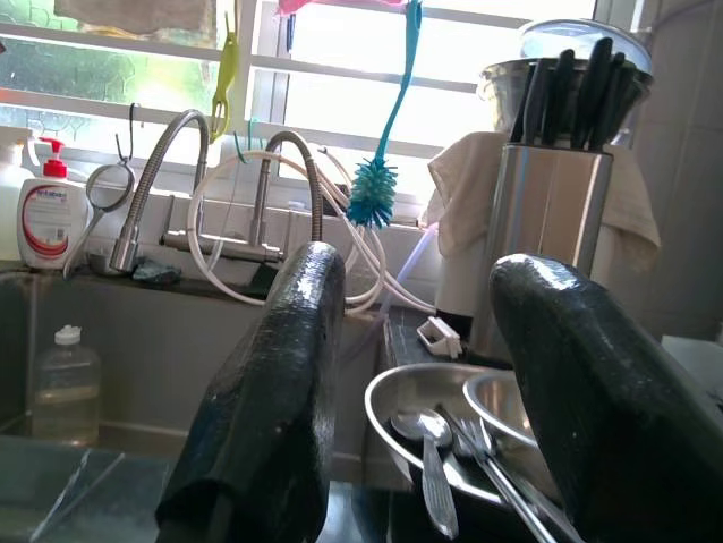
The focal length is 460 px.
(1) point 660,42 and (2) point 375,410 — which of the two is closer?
(2) point 375,410

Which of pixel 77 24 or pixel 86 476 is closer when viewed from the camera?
pixel 86 476

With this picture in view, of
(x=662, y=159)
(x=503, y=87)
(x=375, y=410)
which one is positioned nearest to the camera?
(x=375, y=410)

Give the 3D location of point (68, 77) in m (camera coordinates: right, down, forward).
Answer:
(-0.493, -0.326, 0.765)

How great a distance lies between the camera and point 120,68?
0.755 metres

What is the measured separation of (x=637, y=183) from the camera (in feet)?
1.760

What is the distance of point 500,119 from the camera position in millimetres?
597

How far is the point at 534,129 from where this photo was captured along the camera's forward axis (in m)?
0.466

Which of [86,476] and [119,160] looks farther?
[119,160]

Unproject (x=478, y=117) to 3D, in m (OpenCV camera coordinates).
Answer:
(0.178, -0.235, 0.692)

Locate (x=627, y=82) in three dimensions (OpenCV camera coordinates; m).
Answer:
(0.258, -0.184, 0.440)

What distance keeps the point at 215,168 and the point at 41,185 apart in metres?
0.253

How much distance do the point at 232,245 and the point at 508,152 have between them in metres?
0.391

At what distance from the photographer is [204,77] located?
72.9 cm

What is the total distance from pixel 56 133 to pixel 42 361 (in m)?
0.368

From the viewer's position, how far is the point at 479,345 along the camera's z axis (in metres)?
0.478

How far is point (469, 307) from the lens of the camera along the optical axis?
1.837 feet

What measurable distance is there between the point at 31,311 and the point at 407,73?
0.634 metres

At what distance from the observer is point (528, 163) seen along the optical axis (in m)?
0.454

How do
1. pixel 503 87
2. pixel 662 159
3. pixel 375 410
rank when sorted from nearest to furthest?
pixel 375 410 < pixel 503 87 < pixel 662 159

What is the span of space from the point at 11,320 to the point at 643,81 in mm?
828

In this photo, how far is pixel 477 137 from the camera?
548 millimetres

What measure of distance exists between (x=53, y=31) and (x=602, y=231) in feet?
2.800
